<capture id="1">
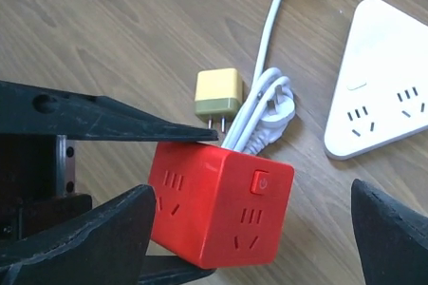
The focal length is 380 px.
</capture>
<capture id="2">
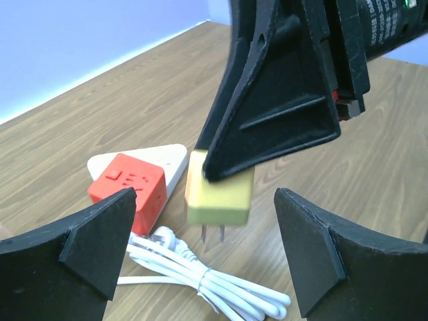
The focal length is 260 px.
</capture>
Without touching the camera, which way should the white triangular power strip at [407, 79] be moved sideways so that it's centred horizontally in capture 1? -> Left.
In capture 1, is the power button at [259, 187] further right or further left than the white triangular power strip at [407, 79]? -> Left.
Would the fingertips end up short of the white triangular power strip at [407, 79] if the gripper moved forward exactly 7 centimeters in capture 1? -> Yes.
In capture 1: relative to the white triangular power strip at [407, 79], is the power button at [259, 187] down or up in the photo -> Down.
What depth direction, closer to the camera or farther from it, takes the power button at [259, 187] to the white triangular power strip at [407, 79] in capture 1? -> Farther.
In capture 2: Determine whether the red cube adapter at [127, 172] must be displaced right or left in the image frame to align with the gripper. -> Right.
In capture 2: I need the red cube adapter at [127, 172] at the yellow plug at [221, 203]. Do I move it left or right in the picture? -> Right.
